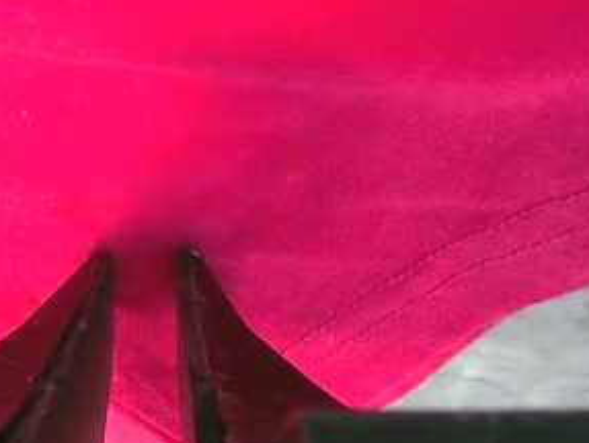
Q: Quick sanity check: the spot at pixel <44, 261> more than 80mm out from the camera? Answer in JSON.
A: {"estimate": true}
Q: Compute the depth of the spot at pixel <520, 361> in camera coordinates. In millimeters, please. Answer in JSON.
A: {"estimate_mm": 177}
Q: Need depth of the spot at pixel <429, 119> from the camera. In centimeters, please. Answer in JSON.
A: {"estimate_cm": 13.4}
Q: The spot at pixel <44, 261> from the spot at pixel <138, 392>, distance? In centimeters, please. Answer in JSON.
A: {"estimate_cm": 4.4}
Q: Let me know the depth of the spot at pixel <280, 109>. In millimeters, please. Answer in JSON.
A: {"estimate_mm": 130}
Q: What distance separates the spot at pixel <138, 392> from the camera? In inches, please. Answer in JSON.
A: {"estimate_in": 7.2}
